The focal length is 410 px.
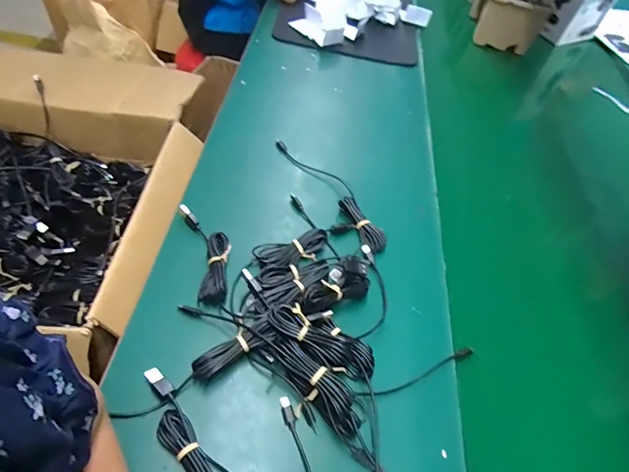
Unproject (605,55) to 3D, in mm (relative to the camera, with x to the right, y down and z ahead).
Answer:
(725, -451, 1031)

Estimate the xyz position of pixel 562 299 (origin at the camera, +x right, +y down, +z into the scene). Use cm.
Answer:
(43.1, 11.0, 71.8)

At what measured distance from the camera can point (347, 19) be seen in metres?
0.863

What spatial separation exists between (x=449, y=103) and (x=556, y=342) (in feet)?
2.170

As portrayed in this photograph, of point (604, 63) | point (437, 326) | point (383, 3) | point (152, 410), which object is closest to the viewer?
point (152, 410)

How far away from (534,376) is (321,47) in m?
0.704

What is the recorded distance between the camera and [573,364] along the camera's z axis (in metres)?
0.674

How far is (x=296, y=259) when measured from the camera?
1.614 feet

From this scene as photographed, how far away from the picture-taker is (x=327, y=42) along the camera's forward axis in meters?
0.791

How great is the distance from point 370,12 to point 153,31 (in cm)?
91.7

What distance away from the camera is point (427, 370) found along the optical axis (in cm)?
44.0

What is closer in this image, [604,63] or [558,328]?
[558,328]

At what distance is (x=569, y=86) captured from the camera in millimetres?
1084

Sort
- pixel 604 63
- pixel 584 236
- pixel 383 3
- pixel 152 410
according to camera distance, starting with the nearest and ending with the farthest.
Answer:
pixel 152 410 < pixel 584 236 < pixel 383 3 < pixel 604 63

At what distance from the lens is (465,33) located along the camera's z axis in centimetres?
102.3

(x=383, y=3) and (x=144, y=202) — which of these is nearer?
(x=144, y=202)

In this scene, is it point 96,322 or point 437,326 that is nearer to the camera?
point 96,322

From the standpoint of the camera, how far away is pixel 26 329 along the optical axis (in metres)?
0.227

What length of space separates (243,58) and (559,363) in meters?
0.752

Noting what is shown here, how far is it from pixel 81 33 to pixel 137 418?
124.0cm

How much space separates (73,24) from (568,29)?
1312mm

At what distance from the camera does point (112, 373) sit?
393mm

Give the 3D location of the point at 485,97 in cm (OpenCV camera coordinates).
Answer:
(43.7, -35.4, 105.9)
